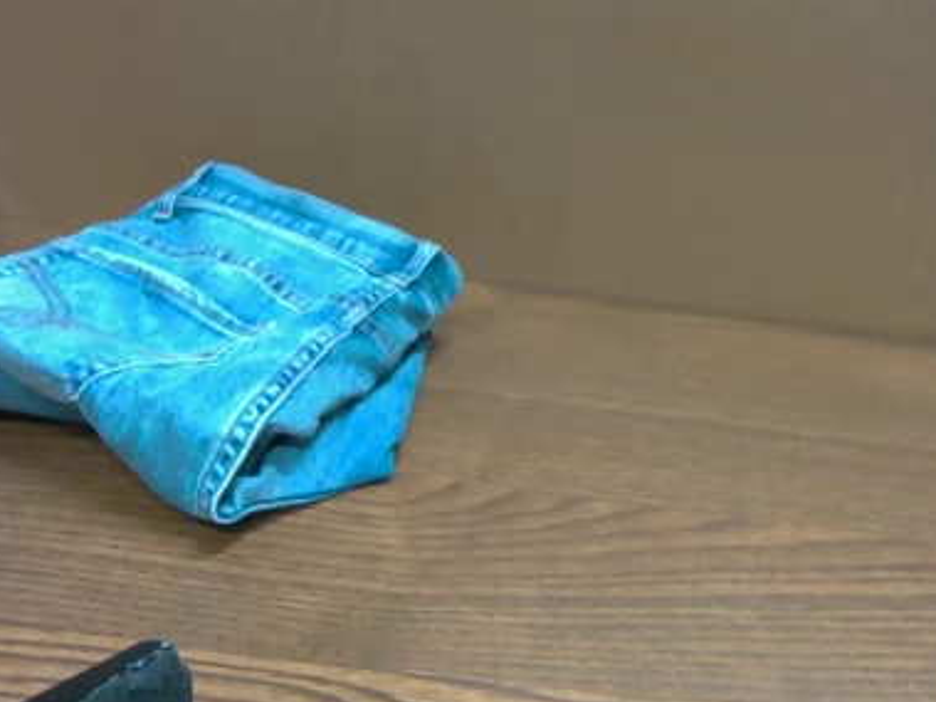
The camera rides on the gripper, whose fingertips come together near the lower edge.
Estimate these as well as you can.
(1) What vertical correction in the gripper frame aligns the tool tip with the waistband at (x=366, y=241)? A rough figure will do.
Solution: The gripper's vertical error to the waistband at (x=366, y=241), expressed in its own frame, is 5 cm down.
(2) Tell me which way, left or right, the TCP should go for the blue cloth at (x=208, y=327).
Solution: Left for the blue cloth at (x=208, y=327).
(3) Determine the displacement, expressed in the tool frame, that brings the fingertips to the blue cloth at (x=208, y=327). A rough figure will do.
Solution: In the end effector's own frame, reaching the blue cloth at (x=208, y=327) takes a move of 18 cm left, 7 cm down and 30 cm forward.
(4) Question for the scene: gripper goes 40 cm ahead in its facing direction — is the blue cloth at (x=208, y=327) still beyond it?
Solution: nope
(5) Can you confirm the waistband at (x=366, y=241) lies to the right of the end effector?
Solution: nope
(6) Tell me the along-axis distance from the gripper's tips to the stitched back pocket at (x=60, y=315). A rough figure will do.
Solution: The stitched back pocket at (x=60, y=315) is 28 cm ahead.
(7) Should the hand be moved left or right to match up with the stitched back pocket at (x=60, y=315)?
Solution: From what I can see, left.
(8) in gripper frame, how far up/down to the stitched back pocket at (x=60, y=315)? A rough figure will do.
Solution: For the arm to point straight at the stitched back pocket at (x=60, y=315), its up/down shift in the gripper's frame is 5 cm down.
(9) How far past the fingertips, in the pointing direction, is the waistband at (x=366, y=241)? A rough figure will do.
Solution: The waistband at (x=366, y=241): 40 cm.
